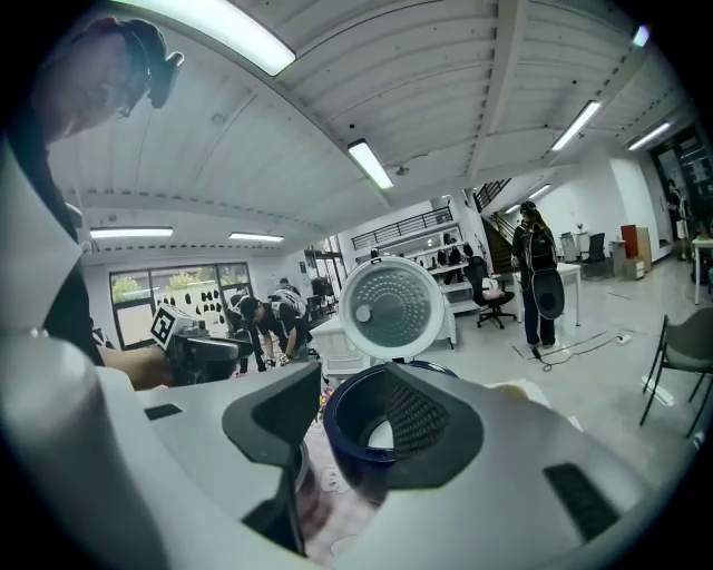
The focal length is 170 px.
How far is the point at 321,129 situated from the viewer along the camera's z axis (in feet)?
4.156

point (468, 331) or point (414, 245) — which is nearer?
point (468, 331)

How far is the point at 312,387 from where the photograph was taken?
89mm

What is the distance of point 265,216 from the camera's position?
2986 mm

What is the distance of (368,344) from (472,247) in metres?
3.355

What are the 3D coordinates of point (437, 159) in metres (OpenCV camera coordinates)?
(1.385, -2.105, 2.335)

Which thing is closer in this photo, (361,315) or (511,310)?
(361,315)

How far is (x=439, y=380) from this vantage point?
0.073 m

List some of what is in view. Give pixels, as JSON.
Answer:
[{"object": "cooker", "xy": [354, 429]}]

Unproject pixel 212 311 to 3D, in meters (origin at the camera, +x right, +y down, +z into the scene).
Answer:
(-3.450, 0.688, 3.275)

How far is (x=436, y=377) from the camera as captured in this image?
0.250 feet

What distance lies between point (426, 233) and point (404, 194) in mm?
1064

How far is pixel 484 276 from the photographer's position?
7.815ft

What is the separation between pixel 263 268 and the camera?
14.683 ft

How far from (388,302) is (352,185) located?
2.837m

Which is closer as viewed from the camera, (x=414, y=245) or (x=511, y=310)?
(x=511, y=310)

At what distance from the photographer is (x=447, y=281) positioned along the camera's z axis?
3.373 m

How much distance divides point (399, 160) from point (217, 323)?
194.67 inches
